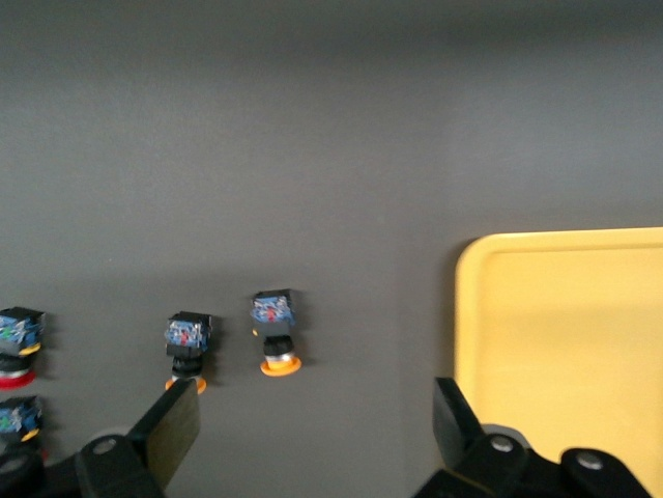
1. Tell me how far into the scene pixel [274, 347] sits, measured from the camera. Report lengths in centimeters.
38.4 cm, roughly.
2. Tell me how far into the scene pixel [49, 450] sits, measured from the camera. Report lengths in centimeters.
45.5 cm, roughly.
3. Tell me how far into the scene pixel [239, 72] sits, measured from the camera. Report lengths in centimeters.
36.8 cm, roughly.
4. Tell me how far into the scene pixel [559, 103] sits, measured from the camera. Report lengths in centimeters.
35.5 cm, roughly.
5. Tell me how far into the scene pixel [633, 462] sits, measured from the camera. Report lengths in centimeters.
41.3 cm, roughly.
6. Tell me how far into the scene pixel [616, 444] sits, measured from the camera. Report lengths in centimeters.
41.0 cm, roughly.
